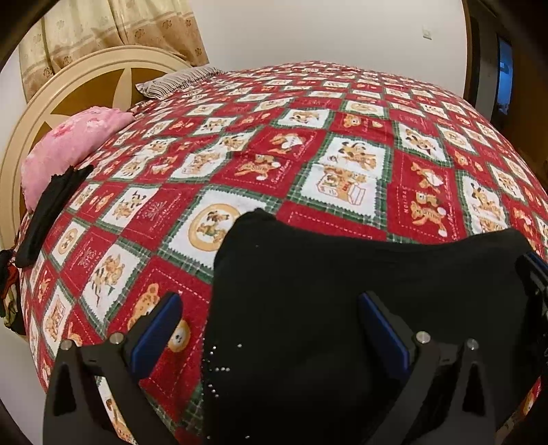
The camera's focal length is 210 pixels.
(1) Find the depth of point <161, 138>. (Unit: centimeters)
Solution: 38.8 centimeters
(2) Find the depth of point <324, 331>. (Unit: centimeters)
Solution: 9.2 centimeters
(3) Find the depth of point <383, 209>. (Unit: centimeters)
Solution: 16.8 centimeters
(4) Find the depth of point <378, 143>. (Unit: centimeters)
Solution: 23.5 centimeters
(5) Find the depth of point <397, 210>. (Unit: centimeters)
Solution: 16.5 centimeters
(6) Find the depth of point <176, 277>. (Unit: centimeters)
Solution: 15.2 centimeters
